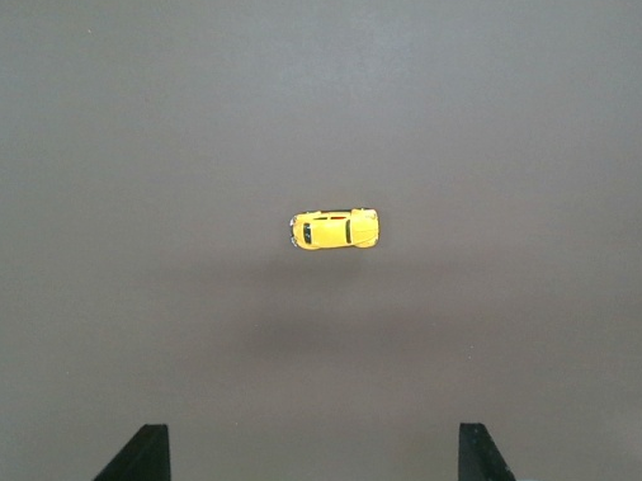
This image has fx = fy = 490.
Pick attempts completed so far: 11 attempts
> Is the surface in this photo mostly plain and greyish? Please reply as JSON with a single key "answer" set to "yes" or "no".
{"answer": "yes"}
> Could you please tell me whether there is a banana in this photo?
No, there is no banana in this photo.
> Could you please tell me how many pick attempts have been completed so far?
So far, 11 pick attempts have been completed.
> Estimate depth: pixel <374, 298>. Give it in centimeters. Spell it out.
sixty-four centimetres
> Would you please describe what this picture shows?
A small yellow toy car sits on a plain grey surface, with two dark gripper tips visible at the bottom edge of the picture.
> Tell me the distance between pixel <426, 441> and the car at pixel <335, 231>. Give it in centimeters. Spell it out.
thirty-three centimetres
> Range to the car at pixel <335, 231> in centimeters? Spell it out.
sixty centimetres
